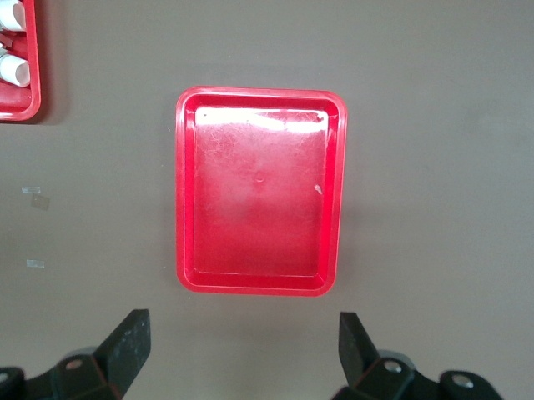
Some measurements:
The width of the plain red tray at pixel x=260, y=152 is 0.263 m.
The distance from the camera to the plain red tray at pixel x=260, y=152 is 0.534 m.
